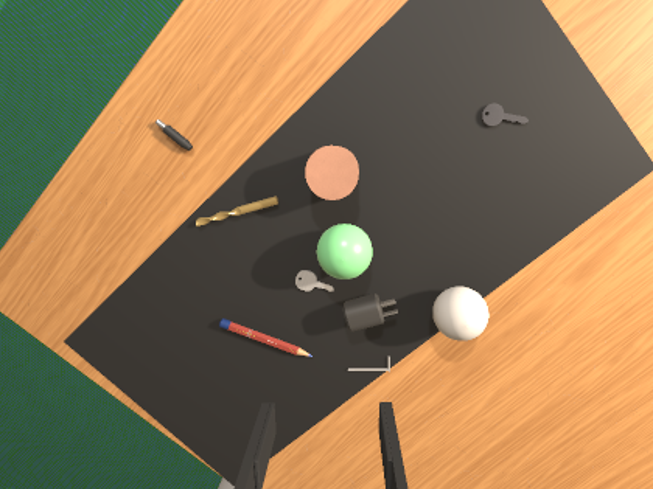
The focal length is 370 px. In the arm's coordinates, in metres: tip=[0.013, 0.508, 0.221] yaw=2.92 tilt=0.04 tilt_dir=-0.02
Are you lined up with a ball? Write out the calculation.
Ball: at (344, 252)
Going straight down, the gripper lands at: (346, 260)
Offset right in the image ≈ -0.002 m
Offset up in the image ≈ 0.008 m
Image right, in the arm's axes = (cos(yaw), sin(yaw)) = (cos(2.92), sin(2.92)) = (-0.976, 0.220)
Image up, in the arm's axes = (-sin(yaw), cos(yaw)) = (-0.220, -0.976)
Move = offset right × image right + offset up × image up = -0.002 × (-0.976, 0.220) + 0.008 × (-0.220, -0.976) = (0.000, -0.008) m
New position = tip + move = (0.013, 0.508) + (0.000, -0.008) = (0.013, 0.500) m
Distance to move = √(0.000² + (-0.008)²) = 0.008 m
Lined up (within 0.02 m)? 0.008 < 0.02, so yes
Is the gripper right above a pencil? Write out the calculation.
Pencil: at (261, 337)
Going straight down, the gripper lands at: (346, 260)
Offset right in the image ≈ -0.099 m
Offset up in the image ≈ -0.108 m
Image right, in the arm's axes = (cos(yaw), sin(yaw)) = (cos(2.92), sin(2.92)) = (-0.976, 0.220)
Image up, in the arm's axes = (-sin(yaw), cos(yaw)) = (-0.220, -0.976)
Move = offset right × image right + offset up × image up = -0.099 × (-0.976, 0.220) + (-0.108) × (-0.220, -0.976) = (0.120, 0.084) m
New position = tip + move = (0.013, 0.508) + (0.120, 0.084) = (0.133, 0.592) m
Distance to move = √(0.120² + 0.084²) = 0.146 m
Lined up (within 0.02 m)? 0.146 ≥ 0.02, so no
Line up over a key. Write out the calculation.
Key: at (310, 281)
Going straight down, the gripper lands at: (346, 260)
Offset right in the image ≈ -0.042 m
Offset up in the image ≈ -0.041 m
Image right, in the arm's axes = (cos(yaw), sin(yaw)) = (cos(2.92), sin(2.92)) = (-0.976, 0.220)
Image up, in the arm's axes = (-sin(yaw), cos(yaw)) = (-0.220, -0.976)
Move = offset right × image right + offset up × image up = -0.042 × (-0.976, 0.220) + (-0.041) × (-0.220, -0.976) = (0.050, 0.031) m
New position = tip + move = (0.013, 0.508) + (0.050, 0.031) = (0.063, 0.539) m
Distance to move = √(0.050² + 0.031²) = 0.059 m
Lined up before moving (within 0.02 m)? 0.059 ≥ 0.02, so no
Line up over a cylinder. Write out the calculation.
Cylinder: at (331, 173)
Going straight down, the gripper lands at: (346, 260)
Offset right in the image ≈ -0.014 m
Offset up in the image ≈ 0.081 m
Image right, in the arm's axes = (cos(yaw), sin(yaw)) = (cos(2.92), sin(2.92)) = (-0.976, 0.220)
Image up, in the arm's axes = (-sin(yaw), cos(yaw)) = (-0.220, -0.976)
Move = offset right × image right + offset up × image up = -0.014 × (-0.976, 0.220) + 0.081 × (-0.220, -0.976) = (-0.004, -0.082) m
New position = tip + move = (0.013, 0.508) + (-0.004, -0.082) = (0.009, 0.426) m
Distance to move = √((-0.004)² + (-0.082)²) = 0.082 m
Lined up before moving (within 0.02 m)? 0.082 ≥ 0.02, so no
